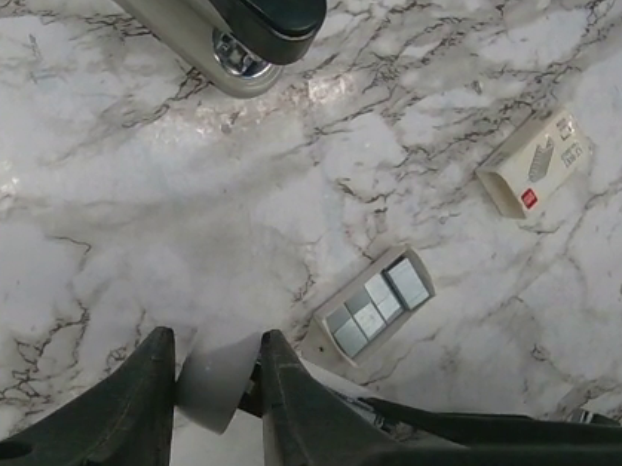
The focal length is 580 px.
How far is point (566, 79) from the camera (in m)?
0.31
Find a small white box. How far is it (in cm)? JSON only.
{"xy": [521, 175], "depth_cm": 28.9}
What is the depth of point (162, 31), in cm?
23.3
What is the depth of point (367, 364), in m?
0.29
